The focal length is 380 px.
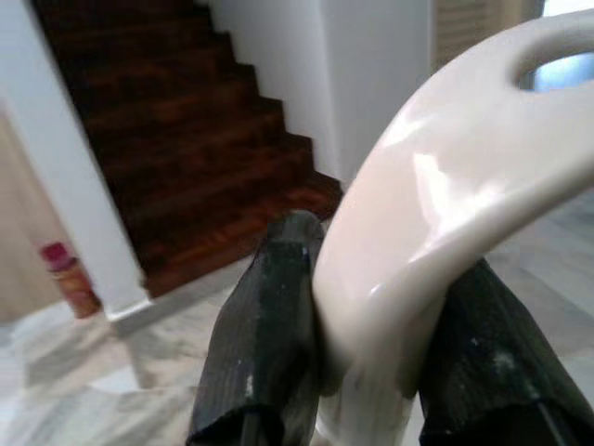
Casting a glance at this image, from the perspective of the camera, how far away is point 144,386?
3.456ft

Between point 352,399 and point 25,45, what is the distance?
1.157 m

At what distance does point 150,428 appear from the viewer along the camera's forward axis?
3.086 feet

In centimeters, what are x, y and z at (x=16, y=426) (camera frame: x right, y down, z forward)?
(-75.3, 56.2, 101.8)

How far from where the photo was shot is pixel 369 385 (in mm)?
65

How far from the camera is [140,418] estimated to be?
96.7 cm

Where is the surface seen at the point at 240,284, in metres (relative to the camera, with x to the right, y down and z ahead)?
(-0.010, 0.012, 0.068)

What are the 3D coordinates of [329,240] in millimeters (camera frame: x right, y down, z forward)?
(5, 4, 62)

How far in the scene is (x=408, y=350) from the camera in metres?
0.060

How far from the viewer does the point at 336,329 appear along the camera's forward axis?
0.060m

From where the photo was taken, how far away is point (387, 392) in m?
0.067

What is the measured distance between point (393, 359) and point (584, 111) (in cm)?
5.0

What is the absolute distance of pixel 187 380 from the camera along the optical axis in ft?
3.421

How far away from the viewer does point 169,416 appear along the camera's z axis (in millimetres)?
959

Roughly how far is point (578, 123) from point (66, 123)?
1.145m
